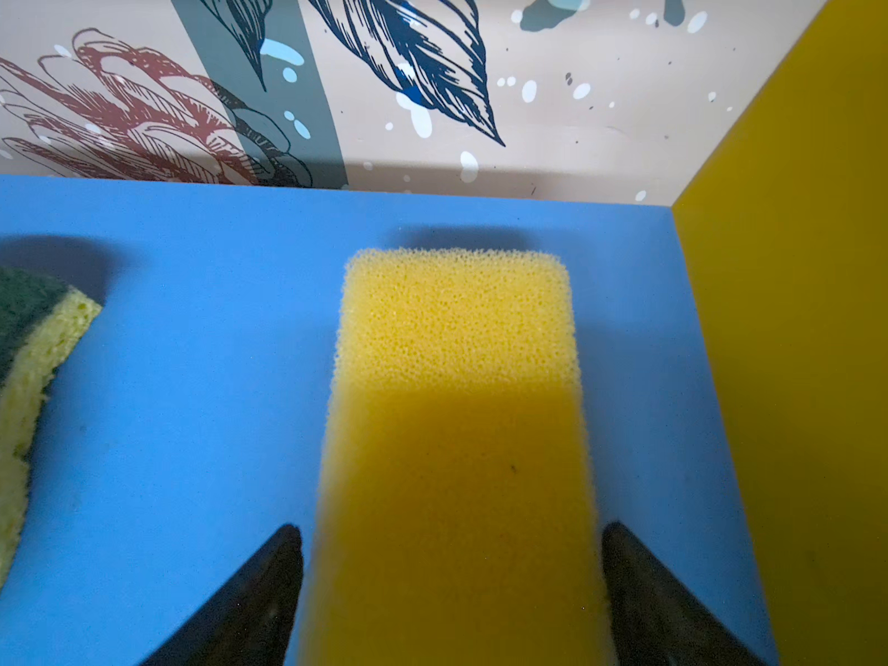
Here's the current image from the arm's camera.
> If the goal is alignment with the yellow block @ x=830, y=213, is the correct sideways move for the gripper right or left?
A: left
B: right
B
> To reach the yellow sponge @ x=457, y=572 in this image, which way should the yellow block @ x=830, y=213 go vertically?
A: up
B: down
B
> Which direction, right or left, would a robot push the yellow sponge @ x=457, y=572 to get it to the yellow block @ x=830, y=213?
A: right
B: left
A
